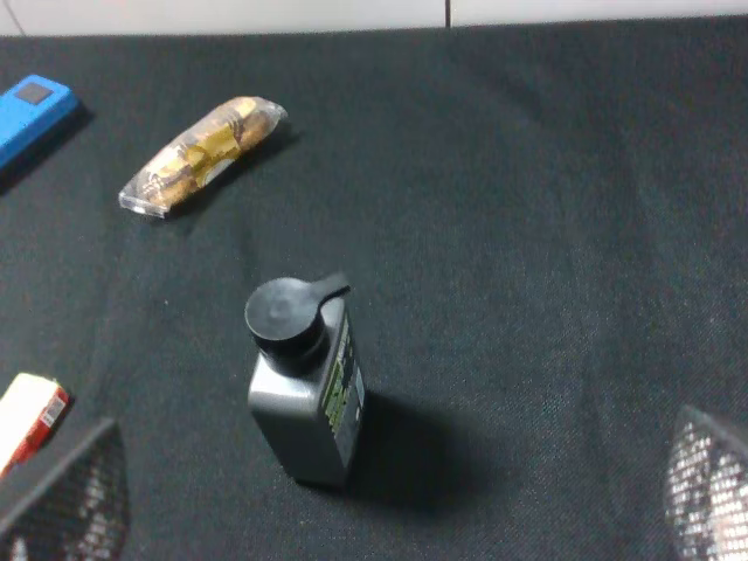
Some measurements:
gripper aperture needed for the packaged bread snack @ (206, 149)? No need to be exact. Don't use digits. Four centimetres.
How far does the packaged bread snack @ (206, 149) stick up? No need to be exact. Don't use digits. Four centimetres.
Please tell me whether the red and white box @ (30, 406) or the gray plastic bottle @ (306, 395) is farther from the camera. The red and white box.
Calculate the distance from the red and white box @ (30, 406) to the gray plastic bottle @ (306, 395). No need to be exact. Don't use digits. Twenty centimetres.
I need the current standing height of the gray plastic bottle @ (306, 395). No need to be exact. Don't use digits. Thirteen centimetres.
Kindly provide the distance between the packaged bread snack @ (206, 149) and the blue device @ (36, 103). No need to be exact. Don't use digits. Seventeen centimetres.
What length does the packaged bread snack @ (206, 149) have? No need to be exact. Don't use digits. Thirteen centimetres.
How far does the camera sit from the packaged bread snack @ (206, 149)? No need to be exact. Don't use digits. Fifty-three centimetres.
